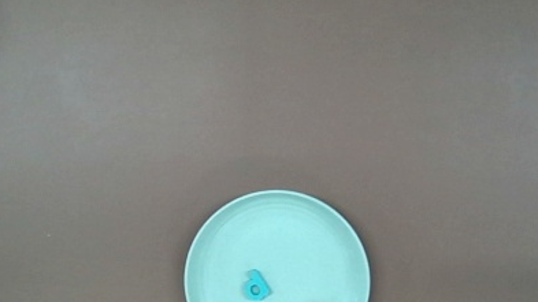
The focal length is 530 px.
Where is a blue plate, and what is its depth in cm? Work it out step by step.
Position in the image: (284, 234)
Endpoints: (185, 281), (368, 281)
Apparent span = 368 − 185 = 183 px
Physical span ≈ 19.8 cm
Distance from the camera = focal length × physical span ÷ apparent span = 530 × 19.8 ÷ 183 = 57.3 cm
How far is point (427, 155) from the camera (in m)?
0.57
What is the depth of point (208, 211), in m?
0.59
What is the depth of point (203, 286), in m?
0.59
